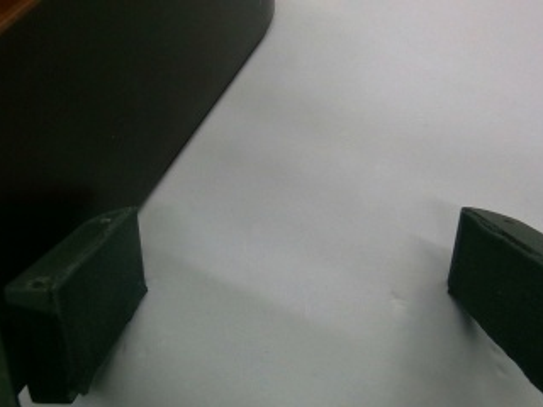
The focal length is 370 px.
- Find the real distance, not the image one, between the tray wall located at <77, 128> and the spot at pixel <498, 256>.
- 11.5 cm.
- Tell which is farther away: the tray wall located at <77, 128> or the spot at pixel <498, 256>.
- The tray wall located at <77, 128>.
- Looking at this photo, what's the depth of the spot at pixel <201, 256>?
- 13.8 cm.
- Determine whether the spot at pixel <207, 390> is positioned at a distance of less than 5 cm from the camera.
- No.
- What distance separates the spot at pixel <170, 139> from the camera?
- 15.0 cm.
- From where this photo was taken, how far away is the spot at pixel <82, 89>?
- 10.2 cm.
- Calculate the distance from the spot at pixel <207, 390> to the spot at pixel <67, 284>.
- 7.0 cm.
